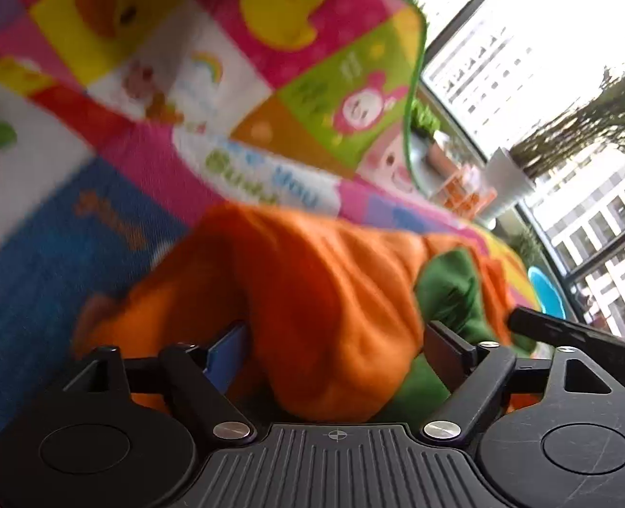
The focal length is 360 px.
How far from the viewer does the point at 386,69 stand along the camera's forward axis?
1.579 ft

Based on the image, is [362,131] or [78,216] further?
[362,131]

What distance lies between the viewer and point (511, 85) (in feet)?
6.47

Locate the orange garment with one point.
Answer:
[326,288]

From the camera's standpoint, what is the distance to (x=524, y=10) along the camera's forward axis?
1734 mm

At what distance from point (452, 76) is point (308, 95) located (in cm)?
242.0

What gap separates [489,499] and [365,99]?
21.95 inches

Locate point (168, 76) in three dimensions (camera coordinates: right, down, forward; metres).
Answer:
(-0.188, -0.224, 0.393)

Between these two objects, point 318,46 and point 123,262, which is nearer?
point 123,262

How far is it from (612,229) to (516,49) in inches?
54.19

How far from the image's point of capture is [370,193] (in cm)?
34.4

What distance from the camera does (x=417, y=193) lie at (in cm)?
63.1

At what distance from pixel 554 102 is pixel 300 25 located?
215.5 centimetres

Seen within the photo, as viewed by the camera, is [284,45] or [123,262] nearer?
[123,262]

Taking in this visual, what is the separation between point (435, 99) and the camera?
2.35 m

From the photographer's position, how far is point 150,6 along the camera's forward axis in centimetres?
35.1

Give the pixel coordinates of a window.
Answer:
(588, 82)

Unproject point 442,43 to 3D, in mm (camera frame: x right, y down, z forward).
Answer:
(997, -1647, 2328)

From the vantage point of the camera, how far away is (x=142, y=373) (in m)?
0.09

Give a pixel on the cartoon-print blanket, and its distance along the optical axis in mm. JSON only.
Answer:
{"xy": [111, 193], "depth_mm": 194}
